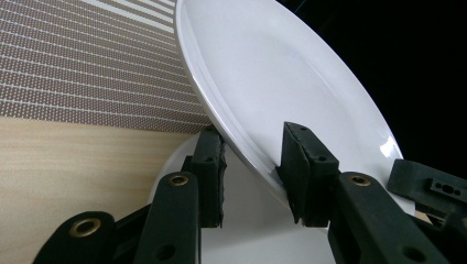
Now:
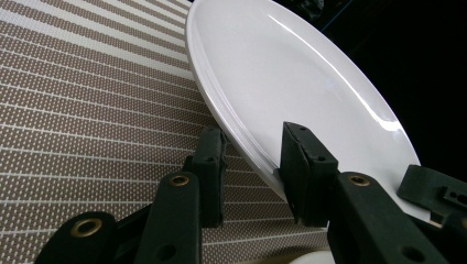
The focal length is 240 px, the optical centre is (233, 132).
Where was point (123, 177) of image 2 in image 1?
[99, 74]
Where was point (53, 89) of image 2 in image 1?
[43, 18]
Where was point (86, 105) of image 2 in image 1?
[68, 30]
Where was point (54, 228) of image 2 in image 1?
[55, 92]
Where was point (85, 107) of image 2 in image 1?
[68, 31]
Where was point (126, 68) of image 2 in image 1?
[96, 11]
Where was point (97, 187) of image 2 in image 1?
[81, 77]
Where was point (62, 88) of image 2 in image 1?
[49, 18]
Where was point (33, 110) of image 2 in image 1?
[31, 28]
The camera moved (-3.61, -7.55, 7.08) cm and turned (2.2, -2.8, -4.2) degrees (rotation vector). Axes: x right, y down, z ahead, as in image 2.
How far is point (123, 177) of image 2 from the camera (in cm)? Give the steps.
In image 1: (99, 74)
Lens distortion: small
Without the rotation = (99, 74) rotated by (-2.2, 2.8, 4.2) degrees = (119, 76)
Disparity in y = 76 - 177 = -101 px
Pixels from centre = 76 - 132 = -56 px
Depth = (focal length * move down - pixels from centre * move ahead) / disparity = (240 * (-7.55) - (-56) * 7.08) / (-101) = (-1812 - (-396.48)) / (-101) = -1415.52 / (-101) = 14.0 cm
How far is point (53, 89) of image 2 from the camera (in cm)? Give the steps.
In image 1: (43, 18)
Lens distortion: small
Without the rotation = (43, 18) rotated by (-2.2, 2.8, 4.2) degrees = (72, 20)
Disparity in y = 20 - 89 = -69 px
Pixels from centre = 20 - 132 = -112 px
Depth = (focal length * move down - pixels from centre * move ahead) / disparity = (240 * (-7.55) - (-112) * 7.08) / (-69) = (-1812 - (-792.96)) / (-69) = -1019.04 / (-69) = 14.8 cm
